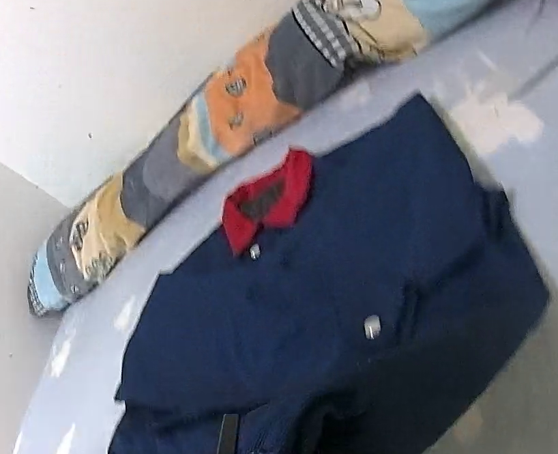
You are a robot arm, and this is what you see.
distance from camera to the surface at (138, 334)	61 centimeters
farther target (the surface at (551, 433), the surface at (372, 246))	the surface at (372, 246)
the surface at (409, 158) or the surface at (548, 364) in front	the surface at (548, 364)
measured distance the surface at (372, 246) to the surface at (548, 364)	20 centimeters
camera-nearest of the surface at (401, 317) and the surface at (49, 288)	the surface at (401, 317)
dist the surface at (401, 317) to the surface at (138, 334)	44 centimeters
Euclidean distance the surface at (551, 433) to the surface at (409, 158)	30 centimeters
